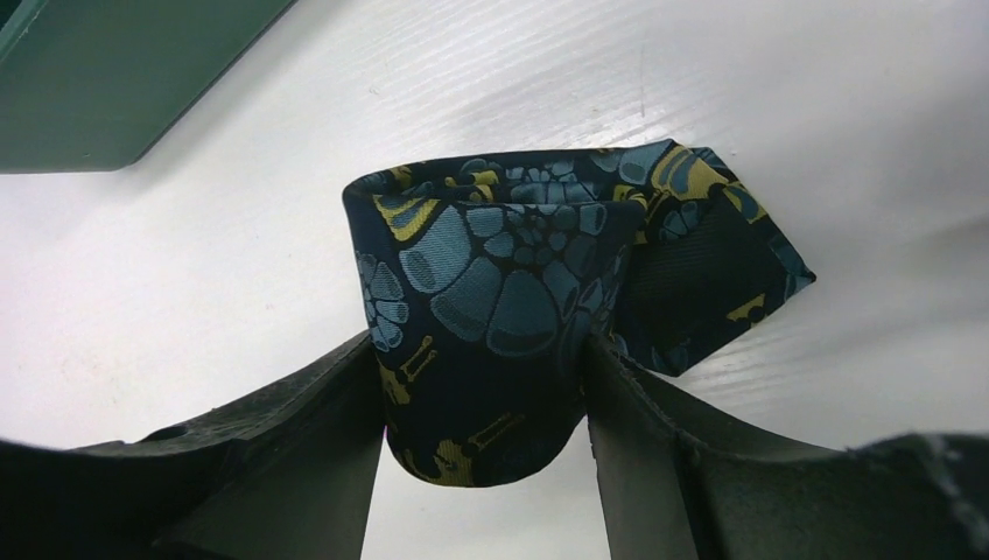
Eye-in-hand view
Query: From the wrist camera view, how far is the dark navy necktie seen at x=526, y=250 from the fingertips?
(A) 21.2 cm (B) 2.6 cm (C) 5.2 cm (D) 10.5 cm
Result: C
